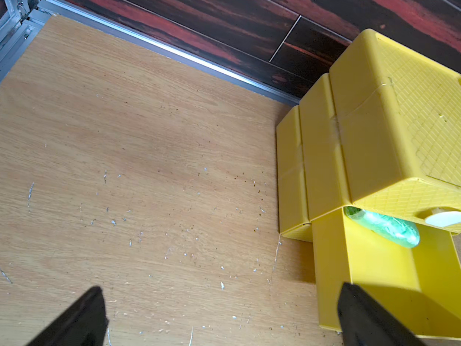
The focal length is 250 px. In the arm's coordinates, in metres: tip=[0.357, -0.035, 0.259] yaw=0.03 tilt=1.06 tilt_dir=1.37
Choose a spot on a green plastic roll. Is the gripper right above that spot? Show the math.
Green plastic roll: pixel (400, 231)
Spot straight below the gripper: (141, 312)
Offset right in the picture ≈ 0.319 m
Offset up in the picture ≈ 0.088 m
Picture right, in the arm's axes = (cos(yaw), sin(yaw)) = (cos(0.03), sin(0.03)) = (1.000, 0.030)
Picture up, in the arm's axes = (-sin(yaw), cos(yaw)) = (-0.030, 1.000)
Move = offset right · picture right + offset up · picture up = 0.319 · (1.000, 0.030) + 0.088 · (-0.030, 1.000) = (0.316, 0.098) m
Goal = tip + move = (0.357, -0.035) + (0.316, 0.098) = (0.673, 0.063) m
Length of the move = √(0.316² + 0.098²) = 0.331 m
Lined up (within 0.02 m)? 0.331 ≥ 0.02, so no
